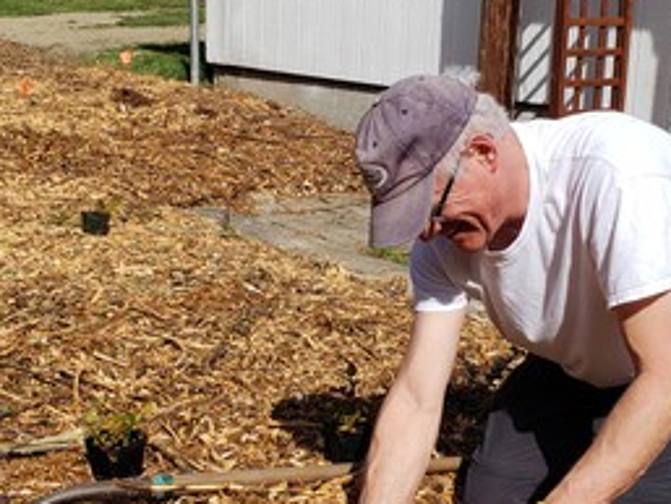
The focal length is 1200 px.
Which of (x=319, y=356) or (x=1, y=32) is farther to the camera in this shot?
(x=1, y=32)

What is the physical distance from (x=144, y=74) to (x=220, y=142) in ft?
11.7

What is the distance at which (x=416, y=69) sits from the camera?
918cm

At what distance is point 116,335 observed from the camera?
4525mm

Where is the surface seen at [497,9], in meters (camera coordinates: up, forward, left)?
(1.55, 7.74, -1.03)

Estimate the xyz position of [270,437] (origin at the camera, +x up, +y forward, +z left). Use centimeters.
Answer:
(-58, 370, 20)

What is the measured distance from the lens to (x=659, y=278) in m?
2.45

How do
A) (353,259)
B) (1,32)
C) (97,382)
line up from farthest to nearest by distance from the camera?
1. (1,32)
2. (353,259)
3. (97,382)

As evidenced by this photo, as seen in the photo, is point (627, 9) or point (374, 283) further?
point (627, 9)

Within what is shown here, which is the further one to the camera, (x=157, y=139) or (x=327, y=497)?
(x=157, y=139)

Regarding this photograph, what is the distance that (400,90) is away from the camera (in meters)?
2.49

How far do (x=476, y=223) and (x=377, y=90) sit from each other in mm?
7253

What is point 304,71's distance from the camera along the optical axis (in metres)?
10.4

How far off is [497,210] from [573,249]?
0.22m

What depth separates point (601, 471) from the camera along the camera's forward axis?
99.6 inches

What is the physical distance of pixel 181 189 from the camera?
24.4 feet

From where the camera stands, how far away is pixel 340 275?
5.61 m

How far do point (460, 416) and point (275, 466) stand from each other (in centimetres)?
71

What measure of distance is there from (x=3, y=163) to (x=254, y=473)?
5.12m

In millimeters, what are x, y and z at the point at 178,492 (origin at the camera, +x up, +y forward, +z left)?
(-657, 3242, 429)

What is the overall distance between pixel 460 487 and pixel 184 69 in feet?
32.4

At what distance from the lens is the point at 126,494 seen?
315cm

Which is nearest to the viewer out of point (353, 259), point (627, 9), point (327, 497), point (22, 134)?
point (327, 497)
